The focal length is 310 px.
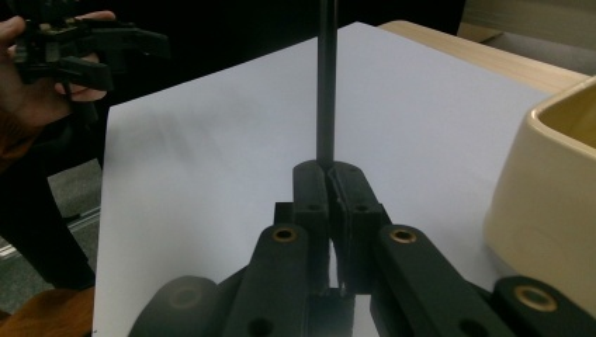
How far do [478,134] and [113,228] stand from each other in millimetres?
383

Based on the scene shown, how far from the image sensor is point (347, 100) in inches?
15.79

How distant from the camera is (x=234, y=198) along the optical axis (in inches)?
12.01

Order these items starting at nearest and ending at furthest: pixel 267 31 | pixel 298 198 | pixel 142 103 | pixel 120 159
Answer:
pixel 298 198 < pixel 120 159 < pixel 142 103 < pixel 267 31

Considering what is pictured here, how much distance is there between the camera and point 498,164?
27.6cm

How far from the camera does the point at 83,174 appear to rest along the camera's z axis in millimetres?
1518

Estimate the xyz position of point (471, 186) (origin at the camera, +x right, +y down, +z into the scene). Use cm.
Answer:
(15.1, 1.6, 26.4)

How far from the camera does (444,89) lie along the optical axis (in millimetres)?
380

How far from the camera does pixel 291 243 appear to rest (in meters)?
0.066

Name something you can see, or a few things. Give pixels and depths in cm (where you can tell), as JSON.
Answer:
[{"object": "black stick", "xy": [324, 84]}, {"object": "cream cup", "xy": [548, 204], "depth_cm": 15.6}]

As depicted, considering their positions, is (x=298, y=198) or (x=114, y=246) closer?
(x=298, y=198)

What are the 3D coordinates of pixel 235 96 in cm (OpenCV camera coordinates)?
(-9.5, -10.9, 46.6)

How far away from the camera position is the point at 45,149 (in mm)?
366

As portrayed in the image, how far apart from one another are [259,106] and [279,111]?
3.7 centimetres

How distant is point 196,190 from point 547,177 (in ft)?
0.955

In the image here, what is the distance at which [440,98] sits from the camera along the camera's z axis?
0.367 m

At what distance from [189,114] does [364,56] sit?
11.36 inches

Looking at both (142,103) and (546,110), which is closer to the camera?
(546,110)
